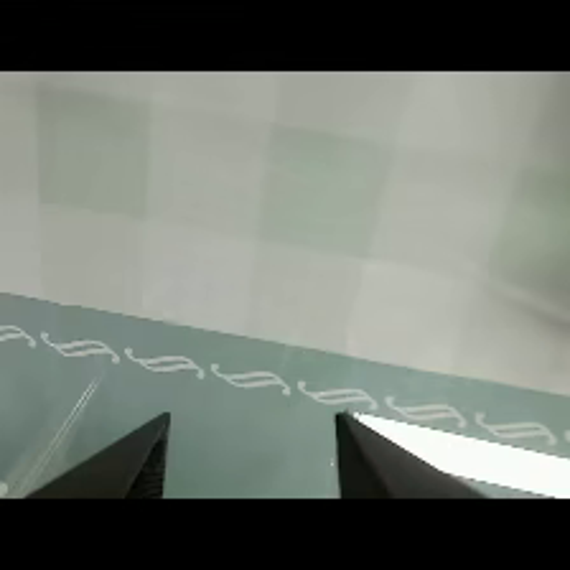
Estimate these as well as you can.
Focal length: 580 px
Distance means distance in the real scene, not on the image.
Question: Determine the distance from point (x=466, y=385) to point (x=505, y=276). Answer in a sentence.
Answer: Measured point to point, point (x=466, y=385) and point (x=505, y=276) are 5.1cm apart.

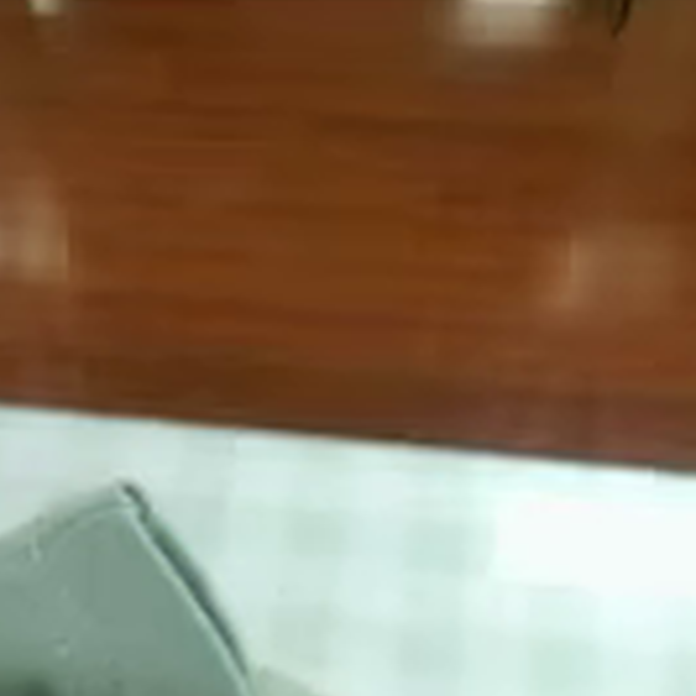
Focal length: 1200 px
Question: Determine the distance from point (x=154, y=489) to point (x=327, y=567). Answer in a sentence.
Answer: Measured point to point, point (x=154, y=489) and point (x=327, y=567) are 12.9cm apart.

